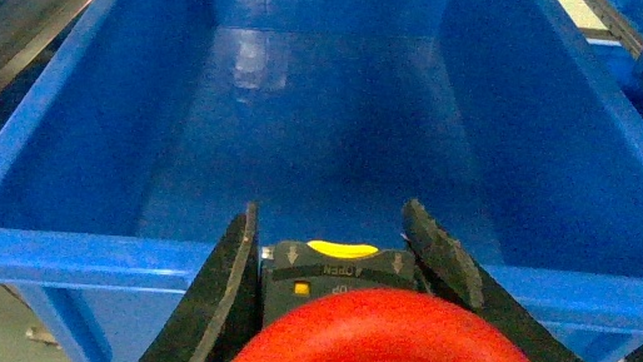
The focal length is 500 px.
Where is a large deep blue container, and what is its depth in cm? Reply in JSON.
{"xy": [58, 247], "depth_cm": 20.8}
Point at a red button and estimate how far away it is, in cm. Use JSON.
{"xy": [385, 353], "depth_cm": 5.9}
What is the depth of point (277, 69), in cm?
60.9
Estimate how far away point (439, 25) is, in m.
0.638
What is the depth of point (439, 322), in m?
0.072
